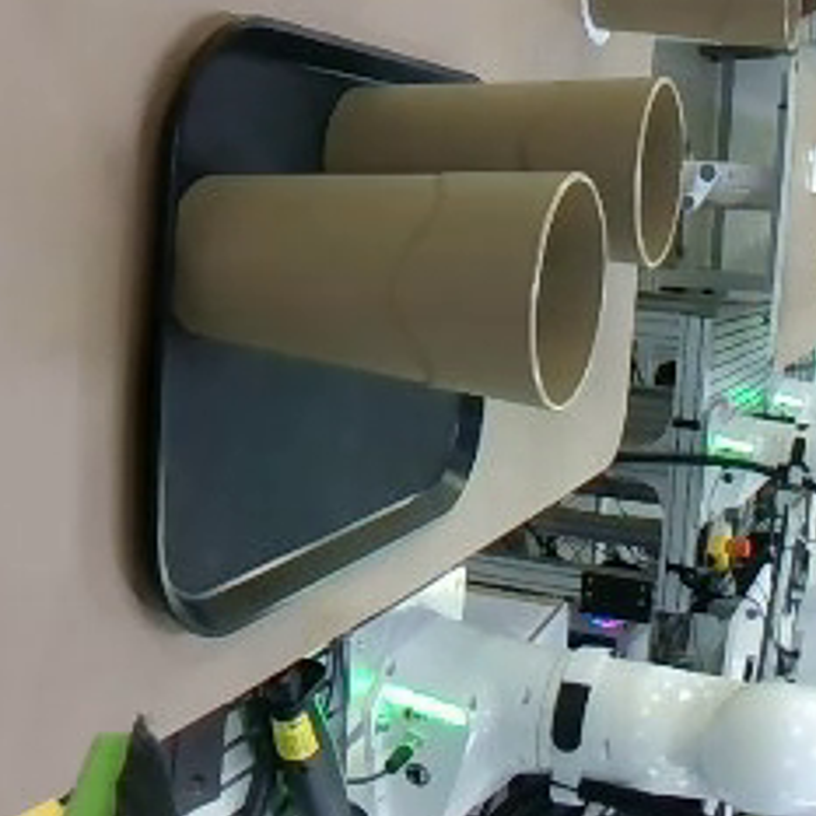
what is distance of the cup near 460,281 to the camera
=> The cup near 460,281 sits about 427 mm away.
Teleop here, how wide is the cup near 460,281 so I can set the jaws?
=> About 72 mm.
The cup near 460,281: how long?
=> Looks like 168 mm.
